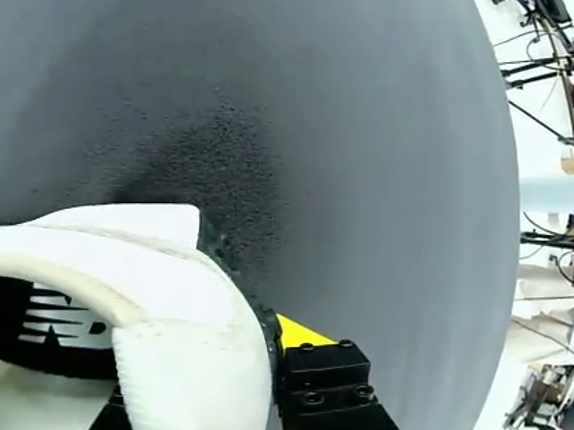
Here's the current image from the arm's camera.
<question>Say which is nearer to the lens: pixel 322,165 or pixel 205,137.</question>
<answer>Pixel 205,137.</answer>
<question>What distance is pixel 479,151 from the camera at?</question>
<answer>21.4 cm.</answer>
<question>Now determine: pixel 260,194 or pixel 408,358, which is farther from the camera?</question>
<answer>Pixel 408,358.</answer>
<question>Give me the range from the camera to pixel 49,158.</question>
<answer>10.5 cm.</answer>
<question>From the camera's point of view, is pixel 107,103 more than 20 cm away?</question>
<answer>No.</answer>
